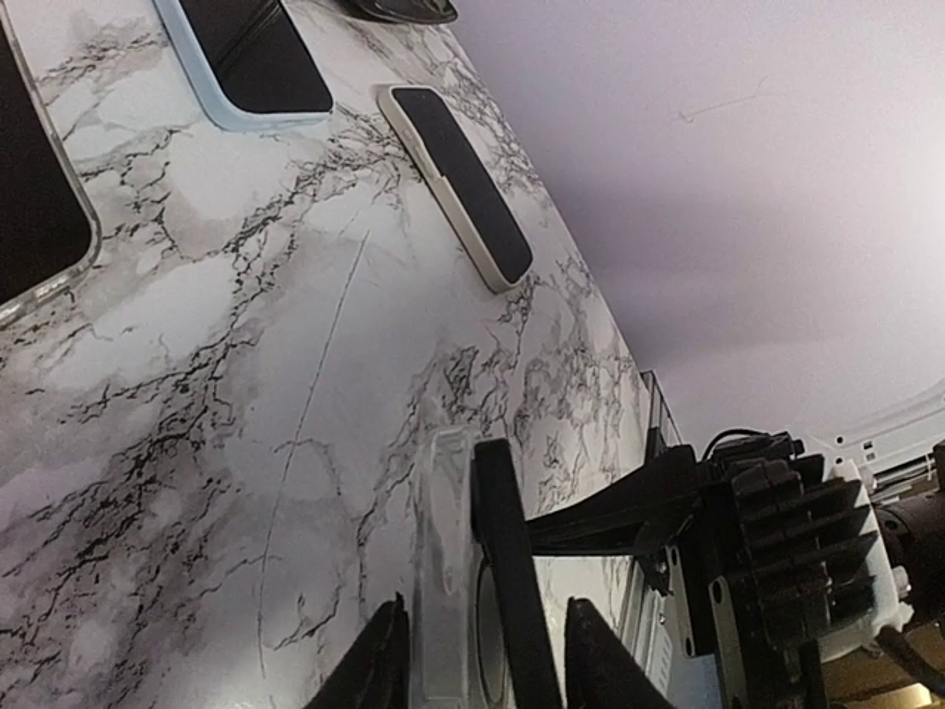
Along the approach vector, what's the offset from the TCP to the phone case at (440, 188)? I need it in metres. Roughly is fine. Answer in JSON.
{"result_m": 0.24}
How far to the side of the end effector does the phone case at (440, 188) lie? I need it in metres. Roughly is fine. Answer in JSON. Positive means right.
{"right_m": -0.03}
